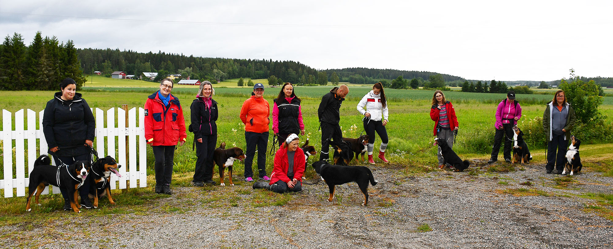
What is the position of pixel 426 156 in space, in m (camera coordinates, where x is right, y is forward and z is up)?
(3.14, 9.33, -0.85)

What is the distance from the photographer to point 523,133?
11.8 metres

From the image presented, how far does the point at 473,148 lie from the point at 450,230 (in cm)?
754

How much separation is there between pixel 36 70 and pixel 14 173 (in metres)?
56.9

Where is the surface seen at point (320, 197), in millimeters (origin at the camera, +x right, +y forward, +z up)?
(229, 5711, -1163)

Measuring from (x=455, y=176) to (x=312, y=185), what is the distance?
3013mm

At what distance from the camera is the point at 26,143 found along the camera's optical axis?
34.7 ft

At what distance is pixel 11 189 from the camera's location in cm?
524

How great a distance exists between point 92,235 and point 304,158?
10.5ft

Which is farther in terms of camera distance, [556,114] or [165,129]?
[556,114]

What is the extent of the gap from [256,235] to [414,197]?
2.77 meters

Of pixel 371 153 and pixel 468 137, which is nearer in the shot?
pixel 371 153

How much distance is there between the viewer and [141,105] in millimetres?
25906

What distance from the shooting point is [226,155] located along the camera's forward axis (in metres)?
6.26

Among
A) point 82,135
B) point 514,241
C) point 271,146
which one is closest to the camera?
point 514,241

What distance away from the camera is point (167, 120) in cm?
568

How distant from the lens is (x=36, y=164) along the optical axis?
4.79m

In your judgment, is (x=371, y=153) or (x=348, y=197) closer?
(x=348, y=197)

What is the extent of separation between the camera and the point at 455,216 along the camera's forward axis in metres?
4.68

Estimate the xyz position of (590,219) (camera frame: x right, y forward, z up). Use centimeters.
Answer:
(356, 447, -120)

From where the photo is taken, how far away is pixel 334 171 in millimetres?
5340

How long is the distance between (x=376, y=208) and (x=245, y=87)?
75.4 meters

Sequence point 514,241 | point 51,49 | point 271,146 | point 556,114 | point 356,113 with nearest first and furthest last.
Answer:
point 514,241
point 556,114
point 271,146
point 356,113
point 51,49
